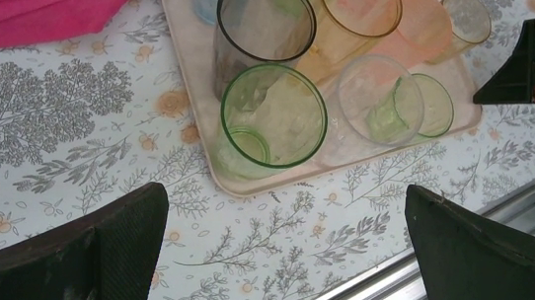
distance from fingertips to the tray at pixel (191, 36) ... 34.1 cm.
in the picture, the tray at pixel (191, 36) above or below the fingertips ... Above.
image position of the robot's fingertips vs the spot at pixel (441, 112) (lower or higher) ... Lower.
